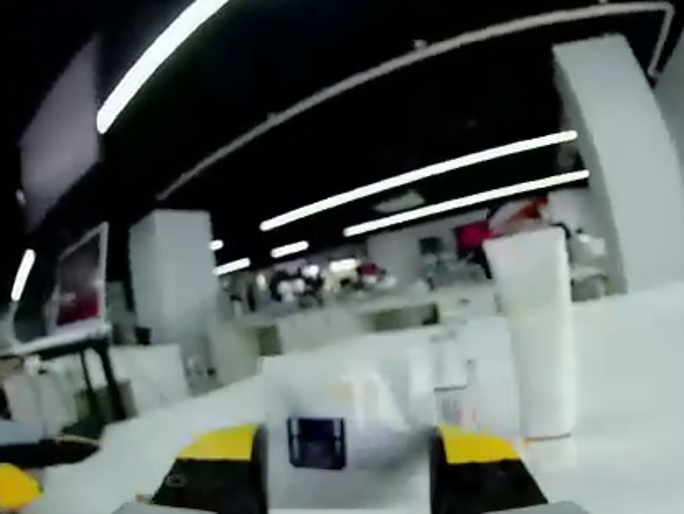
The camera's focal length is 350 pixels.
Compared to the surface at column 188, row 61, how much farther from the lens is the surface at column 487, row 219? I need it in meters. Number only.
2.35
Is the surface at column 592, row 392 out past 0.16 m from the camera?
Yes
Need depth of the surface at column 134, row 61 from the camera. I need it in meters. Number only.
1.74
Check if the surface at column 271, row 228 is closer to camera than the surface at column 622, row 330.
No
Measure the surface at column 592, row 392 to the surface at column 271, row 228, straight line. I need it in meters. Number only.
5.23
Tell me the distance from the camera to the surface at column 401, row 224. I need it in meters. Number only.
5.15
